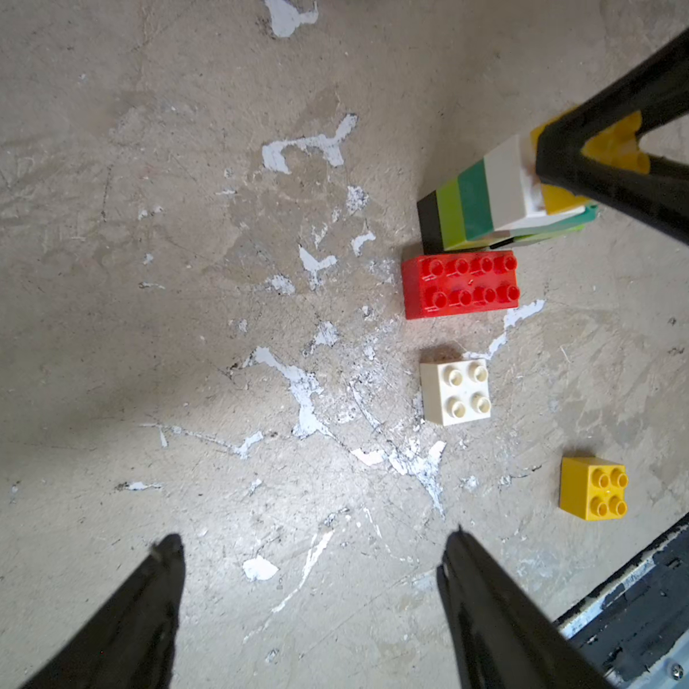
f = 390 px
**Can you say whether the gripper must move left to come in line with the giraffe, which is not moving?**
no

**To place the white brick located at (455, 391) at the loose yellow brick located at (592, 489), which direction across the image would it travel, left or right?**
right

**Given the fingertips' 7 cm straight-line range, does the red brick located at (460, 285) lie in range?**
no

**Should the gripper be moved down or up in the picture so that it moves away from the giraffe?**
down

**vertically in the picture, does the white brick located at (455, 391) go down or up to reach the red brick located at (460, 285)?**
up

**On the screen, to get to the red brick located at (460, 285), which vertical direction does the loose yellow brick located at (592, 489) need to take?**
up

